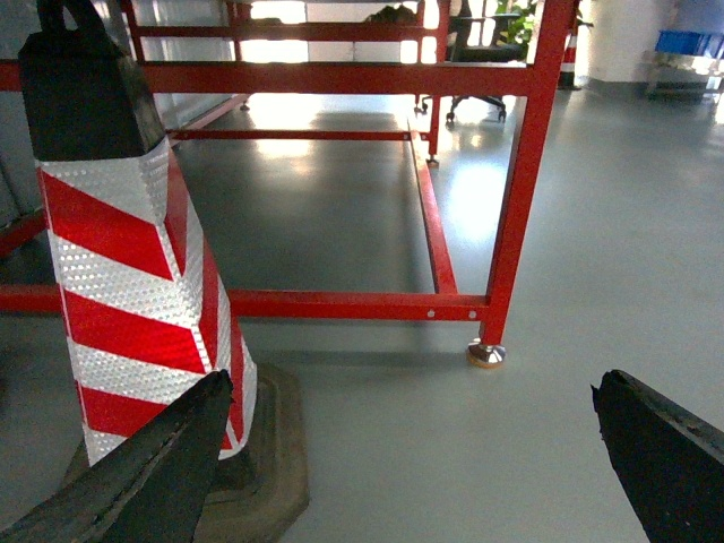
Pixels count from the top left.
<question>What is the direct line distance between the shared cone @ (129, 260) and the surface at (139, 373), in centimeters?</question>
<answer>14.6</answer>
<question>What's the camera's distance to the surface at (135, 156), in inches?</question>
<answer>17.8</answer>
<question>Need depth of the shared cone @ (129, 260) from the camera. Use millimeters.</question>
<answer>486</answer>
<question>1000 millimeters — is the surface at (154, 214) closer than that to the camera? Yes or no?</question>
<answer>Yes</answer>
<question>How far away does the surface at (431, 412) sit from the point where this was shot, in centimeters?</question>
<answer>81.9</answer>
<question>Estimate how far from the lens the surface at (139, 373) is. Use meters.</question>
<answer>0.542</answer>
